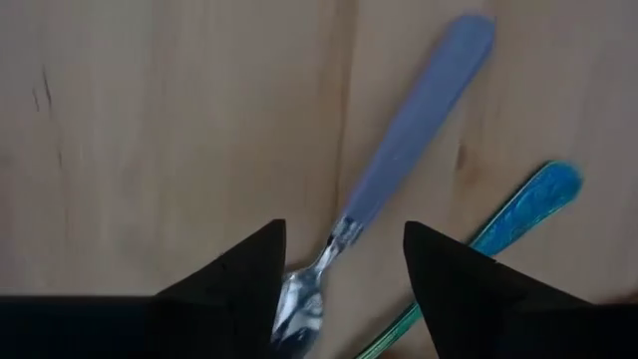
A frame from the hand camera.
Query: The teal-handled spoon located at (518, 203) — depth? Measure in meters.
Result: Approx. 0.135 meters
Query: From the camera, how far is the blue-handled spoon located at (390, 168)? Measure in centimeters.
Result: Approx. 12.7 centimeters
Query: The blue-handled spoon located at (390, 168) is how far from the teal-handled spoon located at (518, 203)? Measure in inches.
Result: Approx. 2.3 inches
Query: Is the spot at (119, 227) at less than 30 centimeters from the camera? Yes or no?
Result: Yes
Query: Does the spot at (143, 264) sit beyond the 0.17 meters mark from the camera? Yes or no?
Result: No
